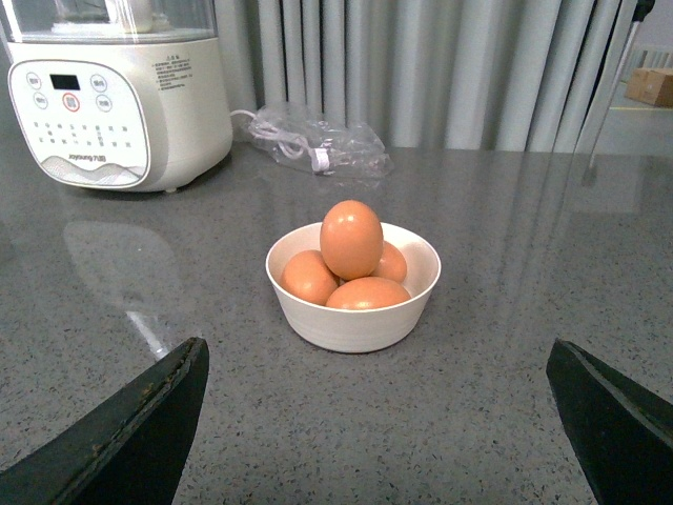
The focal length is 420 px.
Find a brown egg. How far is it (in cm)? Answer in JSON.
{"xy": [351, 231], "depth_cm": 26.4}
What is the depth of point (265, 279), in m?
0.351
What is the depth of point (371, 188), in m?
0.526
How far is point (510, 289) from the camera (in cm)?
33.6
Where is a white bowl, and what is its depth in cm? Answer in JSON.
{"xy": [340, 330], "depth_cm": 25.2}
